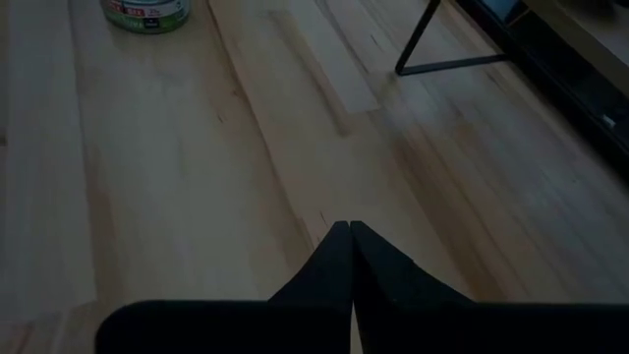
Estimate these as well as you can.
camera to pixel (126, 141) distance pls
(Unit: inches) It's 10.2 inches away.
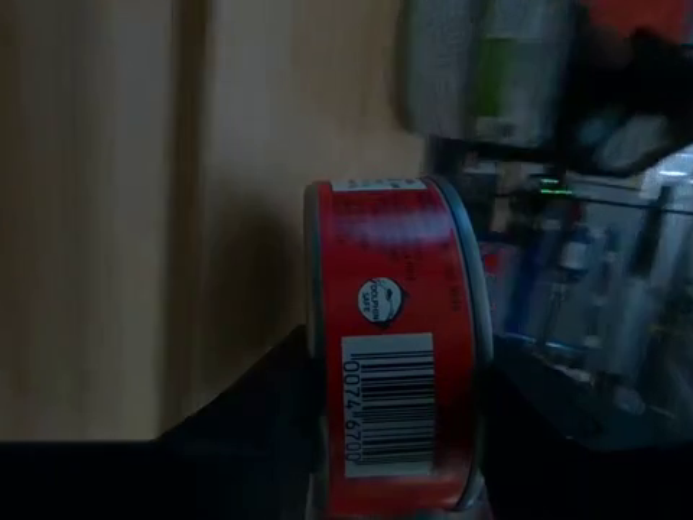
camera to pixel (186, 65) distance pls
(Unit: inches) It's 4.3 inches away.
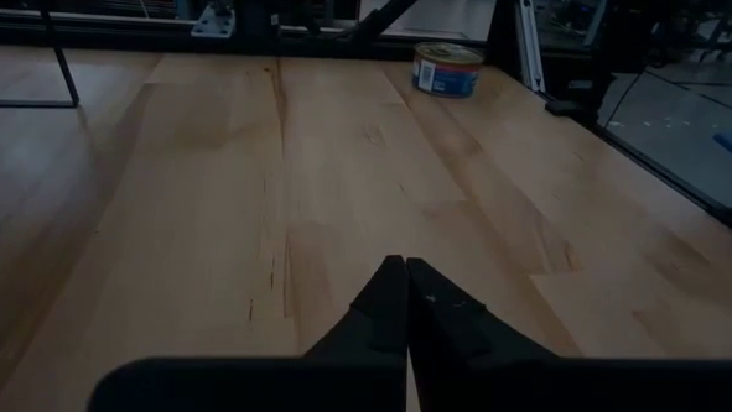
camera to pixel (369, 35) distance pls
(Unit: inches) It's 21.6 inches away.
